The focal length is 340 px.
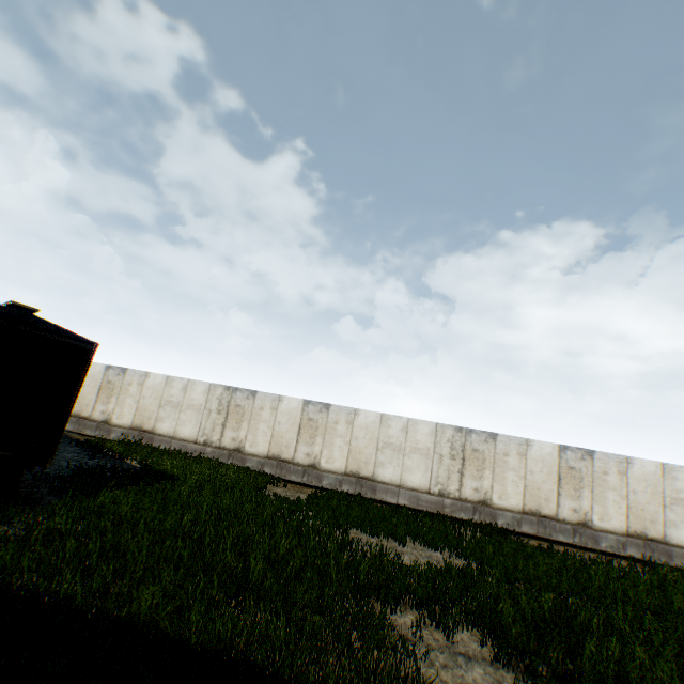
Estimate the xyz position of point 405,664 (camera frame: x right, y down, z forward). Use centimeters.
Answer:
(95, 482, 512)

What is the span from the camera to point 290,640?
14.9 ft

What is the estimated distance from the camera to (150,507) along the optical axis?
8688 mm

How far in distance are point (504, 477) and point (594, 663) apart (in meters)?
9.23

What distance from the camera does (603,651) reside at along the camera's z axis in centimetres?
555

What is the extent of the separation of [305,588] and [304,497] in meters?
7.67

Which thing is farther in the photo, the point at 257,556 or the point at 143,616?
the point at 257,556

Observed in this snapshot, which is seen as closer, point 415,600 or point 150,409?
point 415,600

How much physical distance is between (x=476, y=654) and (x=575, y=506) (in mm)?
10607

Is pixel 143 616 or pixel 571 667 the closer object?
pixel 143 616

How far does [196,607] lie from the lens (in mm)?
4812

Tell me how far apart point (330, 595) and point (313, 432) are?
30.8 ft

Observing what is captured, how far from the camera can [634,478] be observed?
44.0ft

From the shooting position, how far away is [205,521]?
8.57 metres

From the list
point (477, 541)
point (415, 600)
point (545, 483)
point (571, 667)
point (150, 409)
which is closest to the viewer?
point (571, 667)

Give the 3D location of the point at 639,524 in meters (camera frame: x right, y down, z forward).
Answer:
(11.35, 6.95, 13.05)

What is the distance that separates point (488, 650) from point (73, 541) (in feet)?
24.8

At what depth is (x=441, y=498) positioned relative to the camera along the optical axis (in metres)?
14.2

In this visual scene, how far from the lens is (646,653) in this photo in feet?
19.6

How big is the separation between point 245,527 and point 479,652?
18.0 ft

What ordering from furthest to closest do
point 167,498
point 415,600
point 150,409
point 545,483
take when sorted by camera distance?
1. point 150,409
2. point 545,483
3. point 167,498
4. point 415,600

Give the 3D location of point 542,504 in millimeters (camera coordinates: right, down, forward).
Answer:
(8015, 6519, 13680)

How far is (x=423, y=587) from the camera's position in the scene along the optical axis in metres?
7.19
